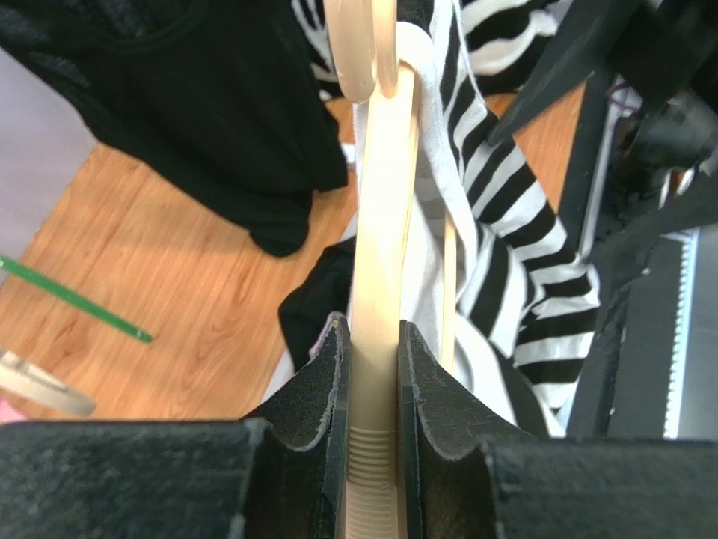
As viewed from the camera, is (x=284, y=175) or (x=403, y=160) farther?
(x=284, y=175)

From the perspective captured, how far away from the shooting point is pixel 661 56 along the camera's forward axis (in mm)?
208

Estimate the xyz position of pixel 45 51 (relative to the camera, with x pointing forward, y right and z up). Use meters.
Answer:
(0.442, -0.278, 0.194)

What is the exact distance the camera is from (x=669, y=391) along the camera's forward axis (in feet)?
1.659

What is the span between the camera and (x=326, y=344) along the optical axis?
0.119m

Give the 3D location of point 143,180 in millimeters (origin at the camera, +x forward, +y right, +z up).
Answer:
(743, -324, 134)

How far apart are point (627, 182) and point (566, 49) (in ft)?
1.492

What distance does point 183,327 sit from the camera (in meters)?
0.630

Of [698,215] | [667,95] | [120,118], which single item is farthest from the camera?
[120,118]

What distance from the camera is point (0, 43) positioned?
429 millimetres

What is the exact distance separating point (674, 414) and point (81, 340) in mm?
716

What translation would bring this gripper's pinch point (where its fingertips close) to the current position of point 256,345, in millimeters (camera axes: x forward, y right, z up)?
(456, -132, -73)

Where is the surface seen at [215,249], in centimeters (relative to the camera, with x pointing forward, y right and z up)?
(67.3, -19.5, 2.7)

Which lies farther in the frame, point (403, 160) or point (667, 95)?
point (667, 95)

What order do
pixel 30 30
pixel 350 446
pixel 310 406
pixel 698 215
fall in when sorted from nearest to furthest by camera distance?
pixel 310 406
pixel 350 446
pixel 698 215
pixel 30 30

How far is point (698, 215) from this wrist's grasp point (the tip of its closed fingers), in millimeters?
148

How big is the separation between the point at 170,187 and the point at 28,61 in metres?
0.291

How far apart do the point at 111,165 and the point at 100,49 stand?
35.2cm

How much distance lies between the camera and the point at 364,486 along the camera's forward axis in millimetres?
117

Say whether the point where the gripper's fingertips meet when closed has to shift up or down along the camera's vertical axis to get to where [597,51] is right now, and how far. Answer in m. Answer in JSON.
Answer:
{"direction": "up", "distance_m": 0.119}

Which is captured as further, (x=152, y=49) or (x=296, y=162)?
(x=296, y=162)

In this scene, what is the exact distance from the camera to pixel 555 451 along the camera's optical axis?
0.106 ft

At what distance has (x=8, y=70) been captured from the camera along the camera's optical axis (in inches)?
25.15

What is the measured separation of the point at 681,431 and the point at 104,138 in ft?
2.234

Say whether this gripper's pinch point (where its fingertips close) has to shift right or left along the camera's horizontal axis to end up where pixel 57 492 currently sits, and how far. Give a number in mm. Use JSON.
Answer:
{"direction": "left", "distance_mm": 25}

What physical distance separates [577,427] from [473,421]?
505 millimetres

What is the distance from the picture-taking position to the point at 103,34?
439 mm
